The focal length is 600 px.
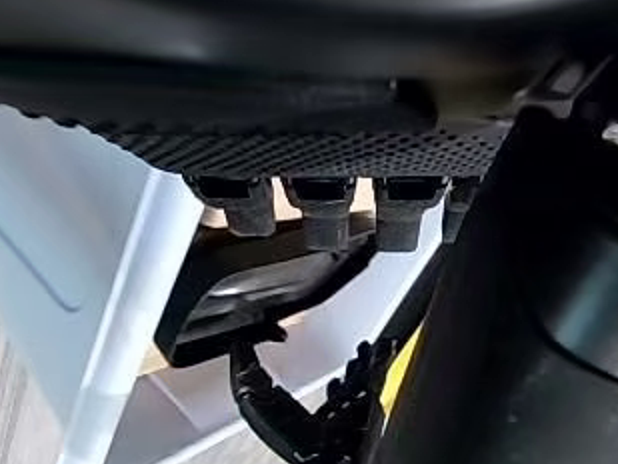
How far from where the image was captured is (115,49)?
0.219 ft

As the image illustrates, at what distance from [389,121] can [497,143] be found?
0.02m

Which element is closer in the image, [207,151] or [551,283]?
[551,283]

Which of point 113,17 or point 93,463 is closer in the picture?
point 113,17

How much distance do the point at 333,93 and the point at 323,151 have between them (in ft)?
0.07

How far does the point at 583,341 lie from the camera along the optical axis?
6.1cm

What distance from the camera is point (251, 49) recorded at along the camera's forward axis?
0.07 metres

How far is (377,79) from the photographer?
0.07 metres

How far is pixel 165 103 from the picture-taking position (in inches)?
2.89

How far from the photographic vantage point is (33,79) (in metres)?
0.07

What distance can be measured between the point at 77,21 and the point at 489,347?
5.4 cm

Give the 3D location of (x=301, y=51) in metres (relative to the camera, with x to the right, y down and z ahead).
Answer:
(0.000, -0.018, 0.064)

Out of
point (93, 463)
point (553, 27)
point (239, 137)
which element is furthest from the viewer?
point (93, 463)

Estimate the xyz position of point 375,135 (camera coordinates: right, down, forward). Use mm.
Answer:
(9, -12, 80)

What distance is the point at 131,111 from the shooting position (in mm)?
76

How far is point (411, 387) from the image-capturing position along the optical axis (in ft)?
0.27

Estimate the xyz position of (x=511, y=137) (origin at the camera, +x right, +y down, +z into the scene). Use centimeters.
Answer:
(2.4, -1.1, 7.0)

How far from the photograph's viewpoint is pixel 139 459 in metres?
0.50

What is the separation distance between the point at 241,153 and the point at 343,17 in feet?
0.11

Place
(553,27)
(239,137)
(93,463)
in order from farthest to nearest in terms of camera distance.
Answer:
(93,463), (239,137), (553,27)
